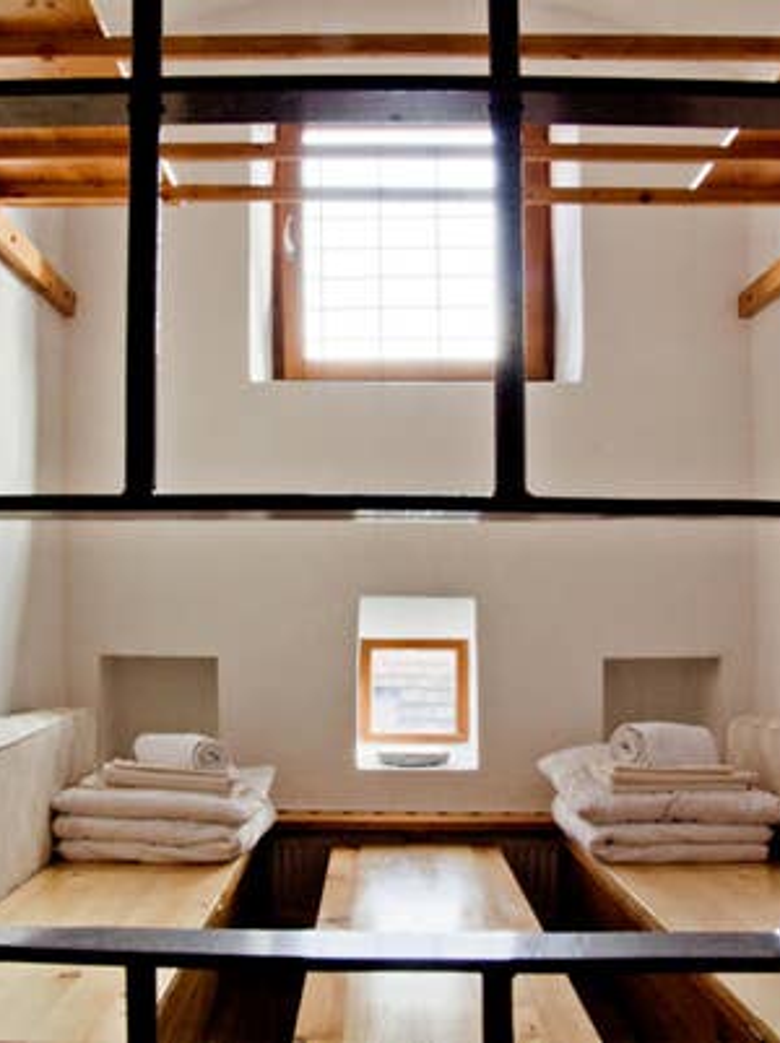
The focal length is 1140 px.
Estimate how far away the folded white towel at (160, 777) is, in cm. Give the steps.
Edge pixels: (99, 772), (237, 782)
Actual size ≈ 36.4 cm
Size in the image = √((237 - 99)² + (782 - 772)²) = 138 px
Depth = focal length × actual size / size in the image = 1140 × 36.4 / 138 = 300.7 cm
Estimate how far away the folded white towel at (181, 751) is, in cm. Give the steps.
Edge pixels: (132, 748), (228, 755)
Actual size ≈ 27.1 cm
Size in the image = √((228 - 132)² + (755 - 748)²) = 96 px
Depth = focal length × actual size / size in the image = 1140 × 27.1 / 96 = 321.8 cm
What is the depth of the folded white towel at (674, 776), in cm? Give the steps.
Edge pixels: (608, 778), (757, 778)
Actual size ≈ 39.0 cm
Size in the image = 757 - 608 = 149 px
Depth = focal length × actual size / size in the image = 1140 × 39.0 / 149 = 298.4 cm
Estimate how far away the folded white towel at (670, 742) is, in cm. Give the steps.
Edge pixels: (608, 744), (717, 744)
Actual size ≈ 30.8 cm
Size in the image = 717 - 608 = 109 px
Depth = focal length × actual size / size in the image = 1140 × 30.8 / 109 = 322.1 cm
